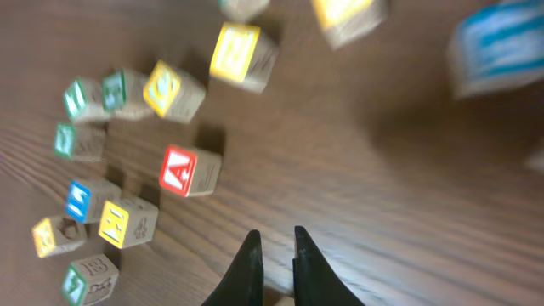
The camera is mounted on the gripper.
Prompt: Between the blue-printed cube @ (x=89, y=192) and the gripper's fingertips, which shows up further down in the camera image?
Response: the gripper's fingertips

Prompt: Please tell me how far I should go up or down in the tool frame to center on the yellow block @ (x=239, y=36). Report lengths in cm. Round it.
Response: up by 6 cm

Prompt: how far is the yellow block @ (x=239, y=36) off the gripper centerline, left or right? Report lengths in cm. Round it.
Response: left by 2 cm

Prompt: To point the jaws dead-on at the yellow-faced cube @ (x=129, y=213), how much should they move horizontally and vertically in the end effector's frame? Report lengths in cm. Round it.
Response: left by 11 cm, down by 6 cm

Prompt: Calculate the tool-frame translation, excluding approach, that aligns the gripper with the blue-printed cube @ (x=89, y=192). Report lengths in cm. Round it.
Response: left by 16 cm, down by 6 cm

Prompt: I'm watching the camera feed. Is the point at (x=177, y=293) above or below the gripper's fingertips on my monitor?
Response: below

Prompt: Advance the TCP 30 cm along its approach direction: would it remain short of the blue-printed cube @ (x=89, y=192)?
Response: nope

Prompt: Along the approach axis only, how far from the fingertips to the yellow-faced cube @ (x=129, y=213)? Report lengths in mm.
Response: 102 mm

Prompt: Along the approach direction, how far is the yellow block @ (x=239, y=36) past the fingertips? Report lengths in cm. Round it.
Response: 12 cm

